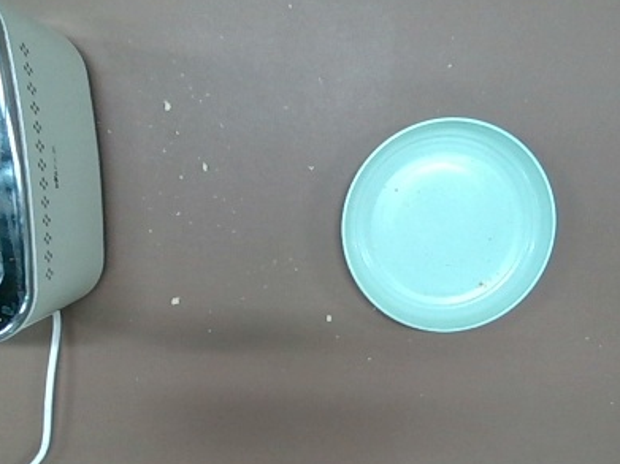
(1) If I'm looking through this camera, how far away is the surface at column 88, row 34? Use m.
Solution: Approximately 0.571 metres.
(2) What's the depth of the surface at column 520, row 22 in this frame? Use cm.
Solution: Estimated at 57.8 centimetres.
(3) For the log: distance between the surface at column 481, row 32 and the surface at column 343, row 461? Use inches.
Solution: 17.1 inches
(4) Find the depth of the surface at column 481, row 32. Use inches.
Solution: Approximately 22.8 inches.
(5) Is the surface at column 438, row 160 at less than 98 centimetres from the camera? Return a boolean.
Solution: true
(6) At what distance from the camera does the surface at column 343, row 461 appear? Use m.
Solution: It's roughly 0.612 metres from the lens.
